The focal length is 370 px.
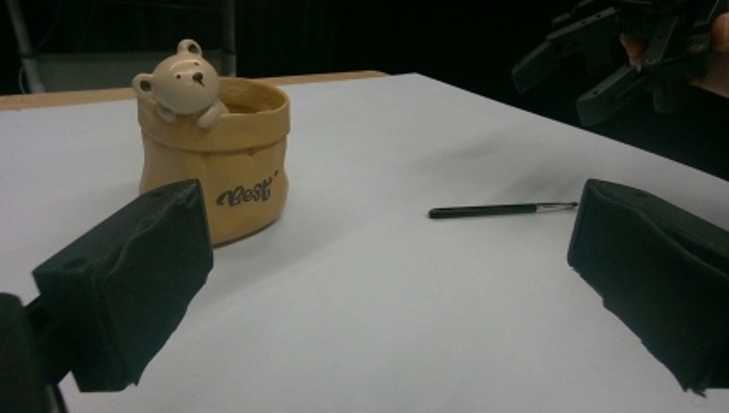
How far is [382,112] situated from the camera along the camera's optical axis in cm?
48.8

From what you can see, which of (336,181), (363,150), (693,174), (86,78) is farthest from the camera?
(86,78)

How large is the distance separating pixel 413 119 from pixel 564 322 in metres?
0.334

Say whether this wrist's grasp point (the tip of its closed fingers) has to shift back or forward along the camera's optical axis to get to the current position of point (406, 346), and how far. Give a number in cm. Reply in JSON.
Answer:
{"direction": "forward", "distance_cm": 6.4}

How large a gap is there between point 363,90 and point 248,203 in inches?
15.98

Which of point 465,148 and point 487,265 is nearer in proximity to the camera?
point 487,265

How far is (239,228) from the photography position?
0.213 metres

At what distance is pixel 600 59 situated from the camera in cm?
32.2

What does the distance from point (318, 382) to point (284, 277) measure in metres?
0.064

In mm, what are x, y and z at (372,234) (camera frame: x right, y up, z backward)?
(5, -19, -250)

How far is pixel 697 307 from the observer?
60 mm

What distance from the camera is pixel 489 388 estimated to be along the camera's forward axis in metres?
0.164

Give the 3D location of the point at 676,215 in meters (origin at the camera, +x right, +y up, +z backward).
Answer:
(0.057, -0.002, -0.068)

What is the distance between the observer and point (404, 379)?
161 millimetres

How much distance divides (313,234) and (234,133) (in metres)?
0.083

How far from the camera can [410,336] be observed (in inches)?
7.15

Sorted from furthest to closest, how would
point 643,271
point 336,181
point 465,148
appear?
point 465,148 → point 336,181 → point 643,271

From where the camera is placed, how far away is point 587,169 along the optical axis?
1.437ft

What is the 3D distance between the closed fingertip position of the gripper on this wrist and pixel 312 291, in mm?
102

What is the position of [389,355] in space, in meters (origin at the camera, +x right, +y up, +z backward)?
(0.011, -0.068, -0.171)

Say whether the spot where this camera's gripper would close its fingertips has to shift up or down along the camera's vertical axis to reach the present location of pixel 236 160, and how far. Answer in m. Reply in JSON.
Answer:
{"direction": "up", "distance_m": 0.026}

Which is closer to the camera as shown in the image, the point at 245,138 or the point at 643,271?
the point at 643,271

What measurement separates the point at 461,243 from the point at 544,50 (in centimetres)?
18.3

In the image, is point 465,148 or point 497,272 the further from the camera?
point 465,148

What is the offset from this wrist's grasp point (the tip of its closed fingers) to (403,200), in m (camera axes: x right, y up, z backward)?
(0.021, 0.007, -0.186)

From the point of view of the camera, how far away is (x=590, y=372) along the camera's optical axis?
182mm

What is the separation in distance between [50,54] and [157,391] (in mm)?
1714
